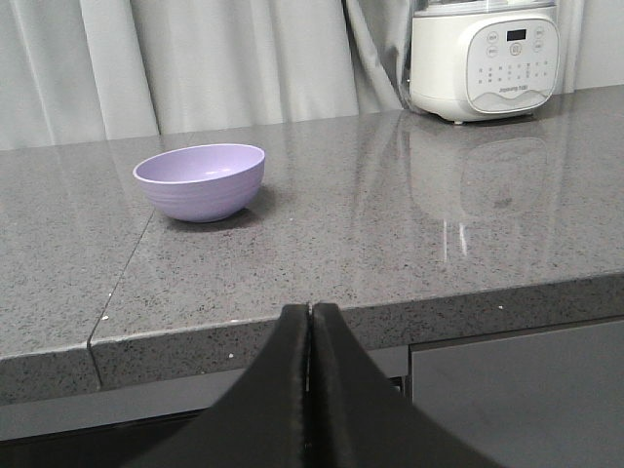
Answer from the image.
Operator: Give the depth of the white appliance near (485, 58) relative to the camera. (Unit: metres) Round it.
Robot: Around 0.72m.
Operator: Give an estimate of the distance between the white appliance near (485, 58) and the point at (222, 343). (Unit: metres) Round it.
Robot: Around 0.59m.
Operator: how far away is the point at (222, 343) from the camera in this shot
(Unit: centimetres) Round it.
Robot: Around 34cm.
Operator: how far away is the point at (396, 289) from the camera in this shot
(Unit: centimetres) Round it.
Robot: Around 36cm.
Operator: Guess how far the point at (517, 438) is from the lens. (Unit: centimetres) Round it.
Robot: Around 44cm.
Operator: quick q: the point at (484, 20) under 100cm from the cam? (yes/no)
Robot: Yes.
